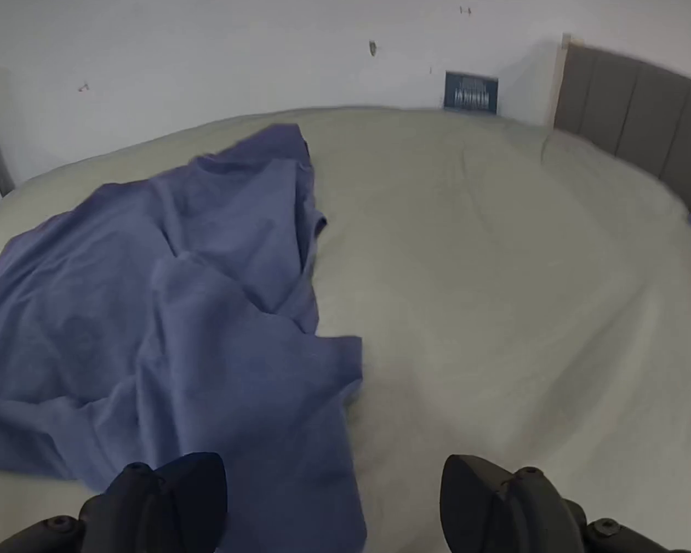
- what's the real distance the surface at (231, 236) to the surface at (516, 547)
[A] 286 mm [B] 564 mm
- [A]
- Distance of the surface at (516, 547) from the lens?
[A] 36 mm [B] 53 mm
- [B]
- Which of the two, the surface at (138, 170) or the surface at (303, 303), is further from the camera?
[A] the surface at (303, 303) [B] the surface at (138, 170)
- [B]
- Can you tell how far the surface at (548, 382) is from the camera?
[A] 83 mm [B] 169 mm
- [B]
- How far from the camera would you say the surface at (409, 385) is?
[A] 174 mm [B] 102 mm [C] 299 mm
- [A]
- What's the depth to the surface at (292, 158)?
[A] 401 mm [B] 285 mm
- [A]
- Checking: how far is the surface at (231, 236) from my camera right now?
[A] 133 mm [B] 270 mm
- [B]
